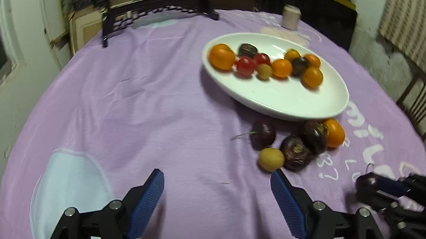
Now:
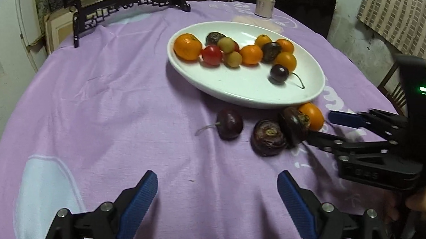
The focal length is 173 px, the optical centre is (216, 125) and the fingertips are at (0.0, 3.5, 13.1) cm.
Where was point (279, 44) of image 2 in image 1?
[307, 59]
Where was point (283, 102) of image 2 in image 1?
[310, 116]
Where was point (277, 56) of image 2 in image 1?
[305, 71]
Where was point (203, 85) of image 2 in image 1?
[239, 95]
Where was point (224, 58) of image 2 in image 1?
[256, 69]
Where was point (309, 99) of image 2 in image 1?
[334, 115]
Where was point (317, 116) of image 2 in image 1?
[339, 132]
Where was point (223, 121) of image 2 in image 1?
[258, 131]
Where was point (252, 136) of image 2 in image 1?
[282, 147]
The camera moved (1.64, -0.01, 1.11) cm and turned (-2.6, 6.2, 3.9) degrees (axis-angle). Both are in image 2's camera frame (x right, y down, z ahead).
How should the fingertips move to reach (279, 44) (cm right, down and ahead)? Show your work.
In image 1: (307, 59)
Lens distortion: too large to triangulate
Estimated depth ≈ 25.1 cm
Right of the camera ≈ 10.4 cm
Down from the camera ≈ -13.5 cm
From the fingertips = (right, down, depth) - fingertips = (10.4, -13.5, 25.1) - (0.0, 3.5, 13.1) = (10.4, -17.0, 12.0) cm
Between the fingers? no
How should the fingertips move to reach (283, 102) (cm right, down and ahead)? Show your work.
In image 1: (310, 116)
Lens distortion: too large to triangulate
Estimated depth ≈ 17.2 cm
Right of the camera ≈ 7.0 cm
Down from the camera ≈ -2.4 cm
From the fingertips = (right, down, depth) - fingertips = (7.0, -2.4, 17.2) - (0.0, 3.5, 13.1) = (7.0, -5.9, 4.1) cm
Between the fingers? no
